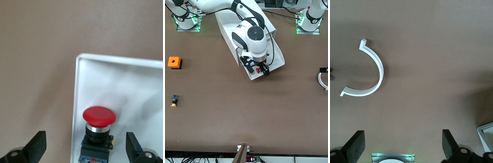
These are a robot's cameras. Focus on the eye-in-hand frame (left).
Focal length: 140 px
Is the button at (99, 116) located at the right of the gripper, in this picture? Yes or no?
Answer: yes
